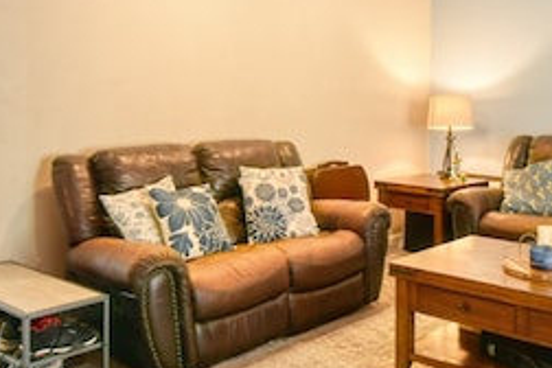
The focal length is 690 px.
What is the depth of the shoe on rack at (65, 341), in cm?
286.7
